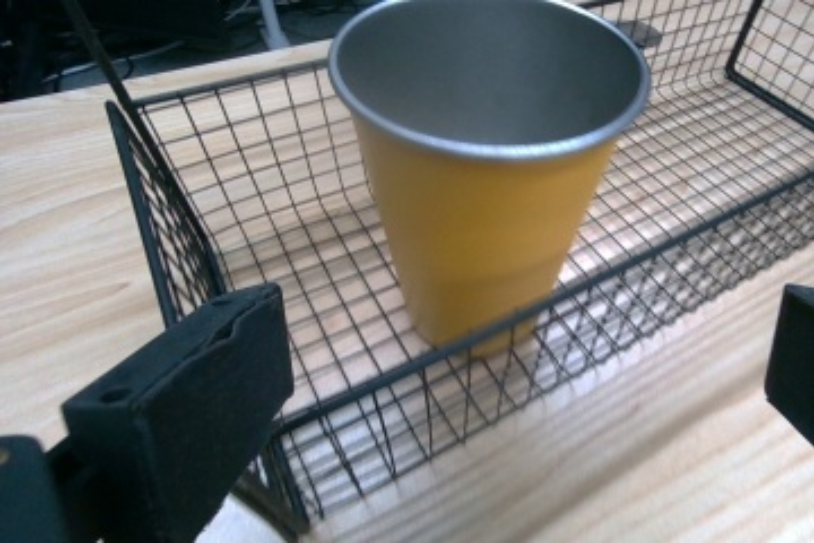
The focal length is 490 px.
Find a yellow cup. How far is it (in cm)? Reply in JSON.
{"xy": [494, 87], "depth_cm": 17.7}
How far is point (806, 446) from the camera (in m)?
0.185
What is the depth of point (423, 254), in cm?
14.6
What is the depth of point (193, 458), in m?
0.061
